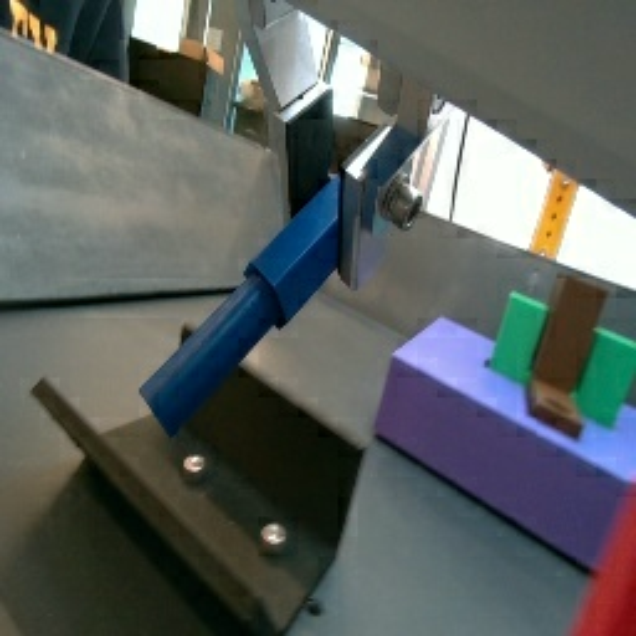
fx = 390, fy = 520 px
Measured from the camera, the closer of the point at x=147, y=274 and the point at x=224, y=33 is the point at x=147, y=274.
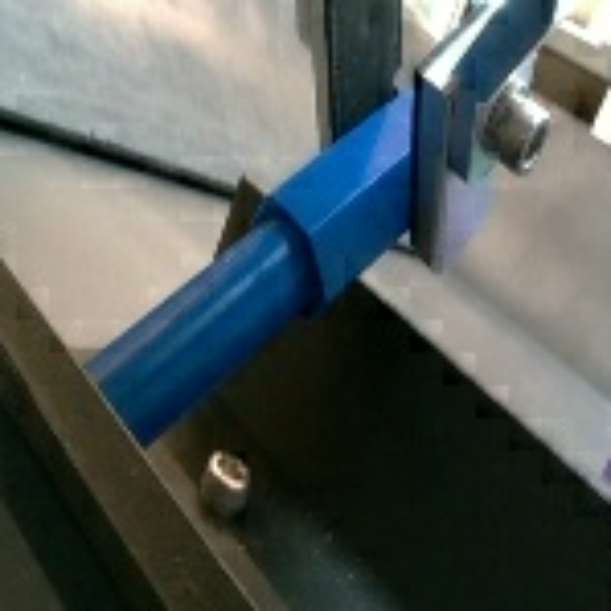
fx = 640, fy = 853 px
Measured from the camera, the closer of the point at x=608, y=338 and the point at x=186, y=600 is the point at x=186, y=600.
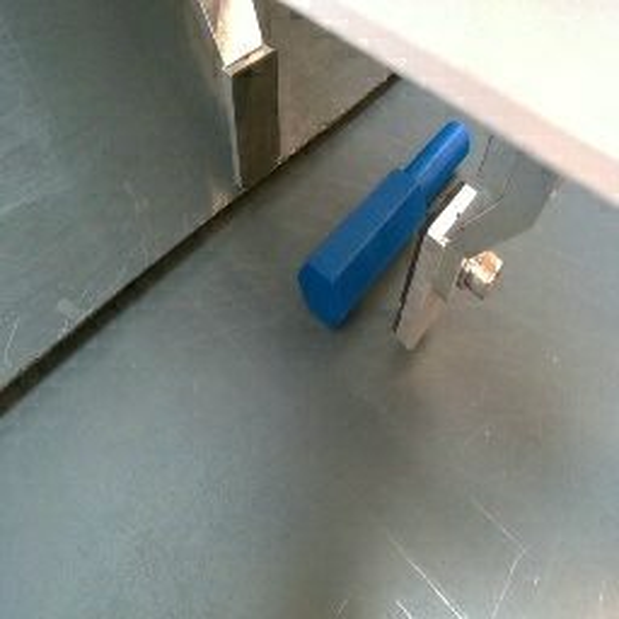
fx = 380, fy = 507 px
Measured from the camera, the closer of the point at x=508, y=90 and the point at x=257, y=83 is the point at x=508, y=90.
